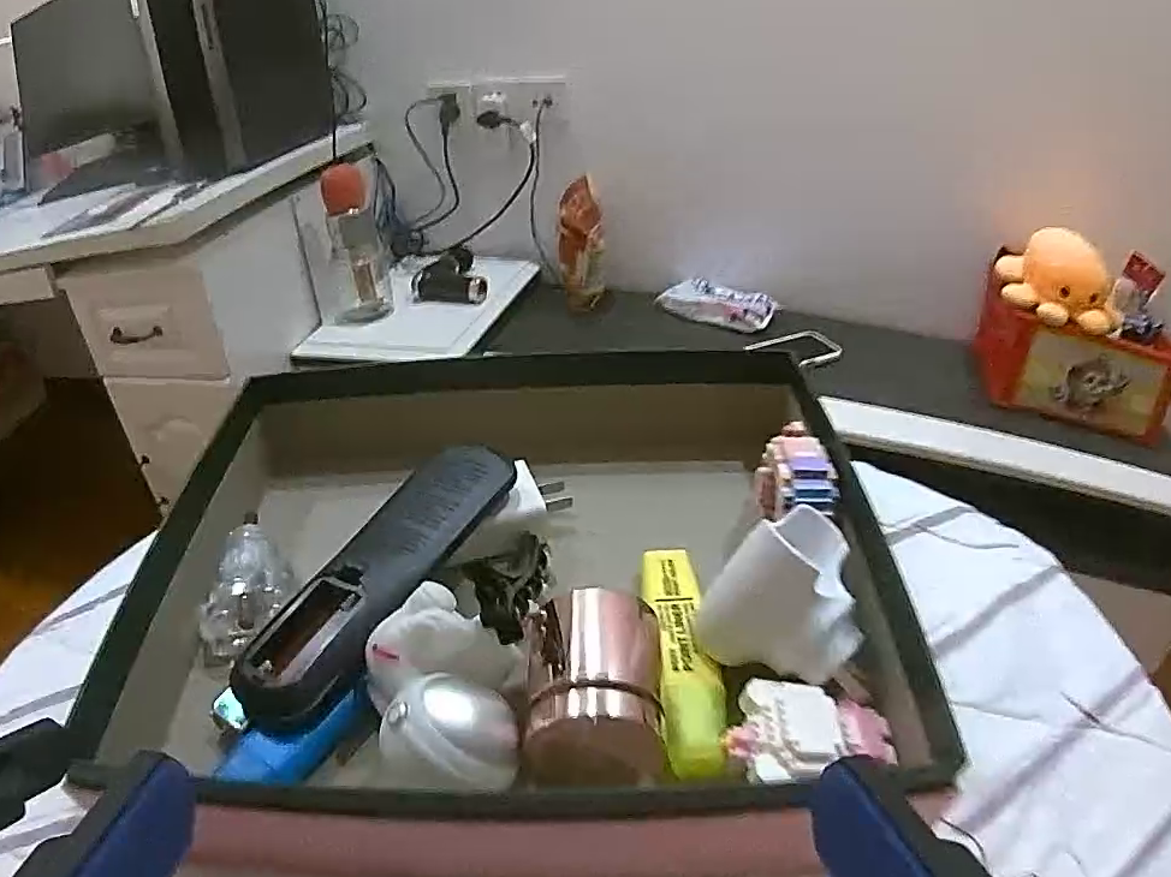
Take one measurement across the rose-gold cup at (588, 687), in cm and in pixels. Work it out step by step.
Real size ≈ 3.9 cm
Edges: (529, 687), (658, 687)
Size in pixels = 658 - 529 = 129 px
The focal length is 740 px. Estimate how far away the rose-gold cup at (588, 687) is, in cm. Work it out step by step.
Distance = focal length · real size / size in pixels = 740 · 3.9 / 129 = 22.4 cm
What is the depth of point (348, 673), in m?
0.247
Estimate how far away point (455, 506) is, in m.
0.289
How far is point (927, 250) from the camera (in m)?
0.957
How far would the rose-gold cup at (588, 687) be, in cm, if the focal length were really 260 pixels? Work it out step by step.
Distance = focal length · real size / size in pixels = 260 · 3.9 / 129 = 7.9 cm
